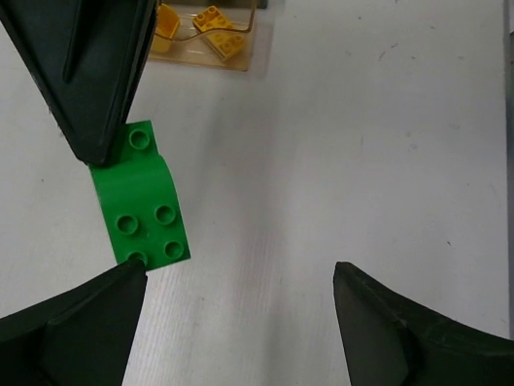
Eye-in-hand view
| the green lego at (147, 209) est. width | 32 millimetres. |
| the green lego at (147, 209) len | 61 millimetres. |
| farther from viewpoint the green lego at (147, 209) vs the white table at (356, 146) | The white table. |
